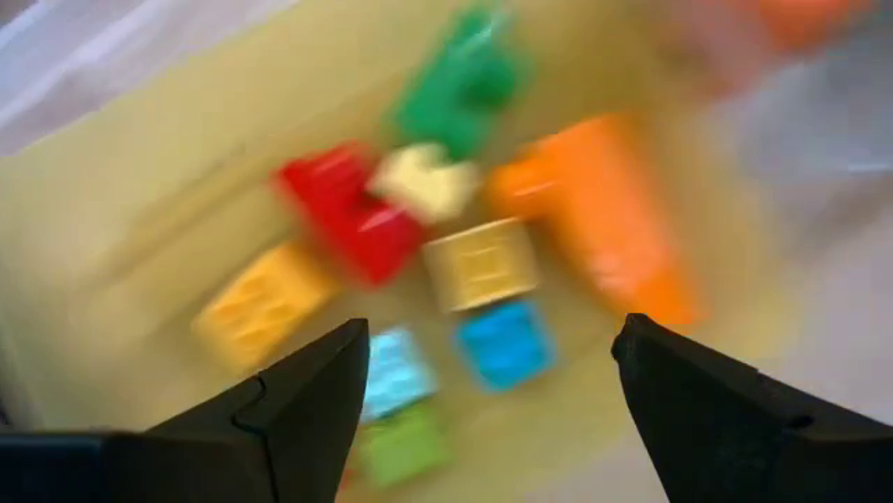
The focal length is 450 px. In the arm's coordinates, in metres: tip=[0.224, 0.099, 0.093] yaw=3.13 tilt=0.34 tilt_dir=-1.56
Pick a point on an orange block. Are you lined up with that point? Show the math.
Orange block: pixel (578, 186)
Where the gripper would land: (476, 299)
Offset right in the image ≈ 0.042 m
Offset up in the image ≈ 0.047 m
Image right, in the arm's axes = (cos(yaw), sin(yaw)) = (cos(3.13), sin(3.13)) = (-1.000, 0.012)
Image up, in the arm's axes = (-sin(yaw), cos(yaw)) = (-0.012, -1.000)
Move = offset right × image right + offset up × image up = 0.042 × (-1.000, 0.012) + 0.047 × (-0.012, -1.000) = (-0.043, -0.046) m
Target = tip + move = (0.224, 0.099) + (-0.043, -0.046) = (0.181, 0.053) m
Length of the move = √((-0.043)² + (-0.046)²) = 0.063 m
Lined up (within 0.02 m)? 0.063 ≥ 0.02, so no
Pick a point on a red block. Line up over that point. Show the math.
Red block: pixel (370, 231)
Where the gripper would land: (476, 299)
Offset right in the image ≈ -0.044 m
Offset up in the image ≈ 0.029 m
Image right, in the arm's axes = (cos(yaw), sin(yaw)) = (cos(3.13), sin(3.13)) = (-1.000, 0.012)
Image up, in the arm's axes = (-sin(yaw), cos(yaw)) = (-0.012, -1.000)
Move = offset right × image right + offset up × image up = -0.044 × (-1.000, 0.012) + 0.029 × (-0.012, -1.000) = (0.044, -0.030) m
Target = tip + move = (0.224, 0.099) + (0.044, -0.030) = (0.268, 0.069) m
Length of the move = √(0.044² + (-0.030)²) = 0.053 m
Already lined up (within 0.02 m)? 0.053 ≥ 0.02, so no
